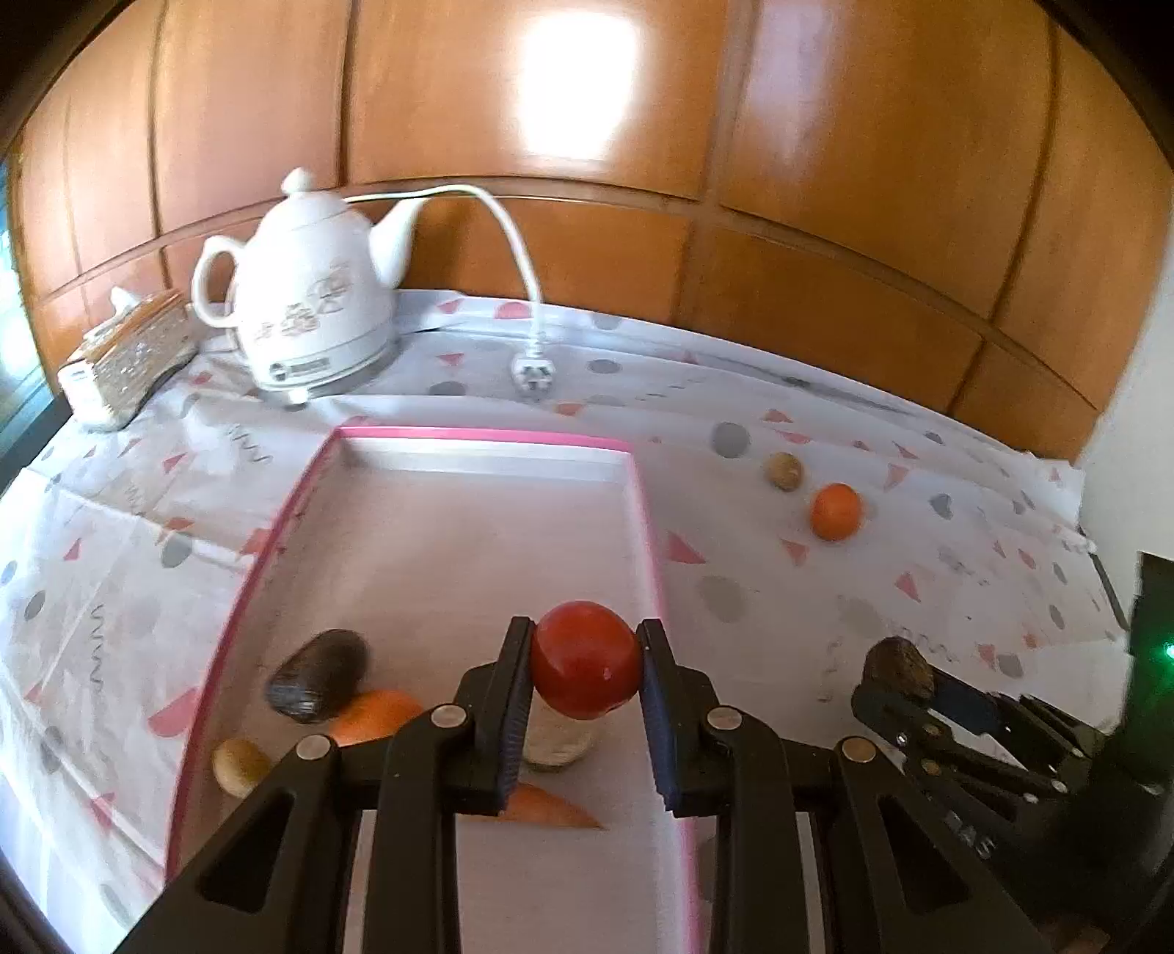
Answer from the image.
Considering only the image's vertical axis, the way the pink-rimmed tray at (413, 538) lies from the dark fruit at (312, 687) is up.
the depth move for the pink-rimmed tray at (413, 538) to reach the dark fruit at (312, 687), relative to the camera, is closer
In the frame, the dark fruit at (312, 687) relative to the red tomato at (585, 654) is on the left.
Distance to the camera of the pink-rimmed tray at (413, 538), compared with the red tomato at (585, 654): farther.
